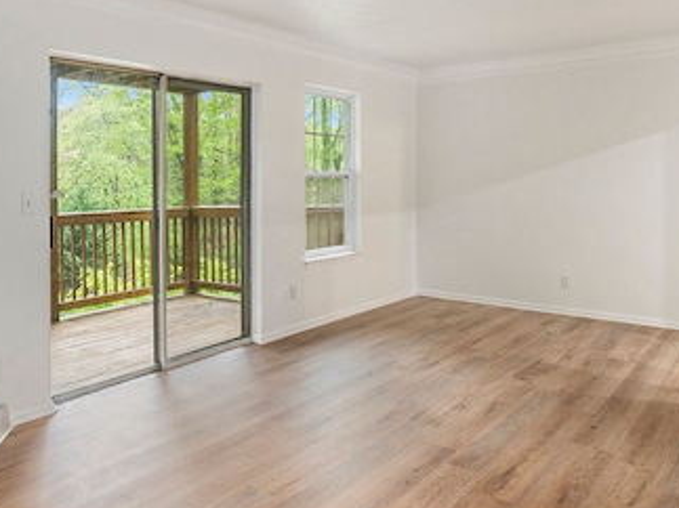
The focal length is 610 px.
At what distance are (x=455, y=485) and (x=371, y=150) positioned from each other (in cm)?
363

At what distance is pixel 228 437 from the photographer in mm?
3002

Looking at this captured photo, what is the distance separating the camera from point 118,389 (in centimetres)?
354

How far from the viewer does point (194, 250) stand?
4.31 metres

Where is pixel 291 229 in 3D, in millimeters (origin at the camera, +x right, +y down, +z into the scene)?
(-411, -204, 4831)

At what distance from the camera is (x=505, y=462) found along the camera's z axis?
9.63ft

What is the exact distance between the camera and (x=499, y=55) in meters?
5.65

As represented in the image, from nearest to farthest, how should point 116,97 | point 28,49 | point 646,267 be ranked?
1. point 28,49
2. point 116,97
3. point 646,267

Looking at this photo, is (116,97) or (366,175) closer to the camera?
(116,97)

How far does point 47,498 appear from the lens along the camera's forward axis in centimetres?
234

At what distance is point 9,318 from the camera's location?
2906 mm

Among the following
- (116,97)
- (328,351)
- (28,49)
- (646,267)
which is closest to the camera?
(28,49)

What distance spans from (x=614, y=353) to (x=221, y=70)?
134 inches

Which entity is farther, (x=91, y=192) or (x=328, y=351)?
(x=328, y=351)

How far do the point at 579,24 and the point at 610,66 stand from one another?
1008 mm

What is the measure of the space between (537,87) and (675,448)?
3.56 metres

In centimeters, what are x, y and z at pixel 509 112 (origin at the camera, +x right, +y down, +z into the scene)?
(155, -136, 595)

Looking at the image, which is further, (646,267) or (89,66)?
(646,267)

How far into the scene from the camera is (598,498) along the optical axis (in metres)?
2.68

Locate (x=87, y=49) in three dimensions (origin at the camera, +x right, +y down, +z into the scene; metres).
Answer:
(-1.41, -1.15, 3.11)

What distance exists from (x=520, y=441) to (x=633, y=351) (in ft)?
6.70

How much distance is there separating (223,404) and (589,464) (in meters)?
1.77

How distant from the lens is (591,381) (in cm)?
411
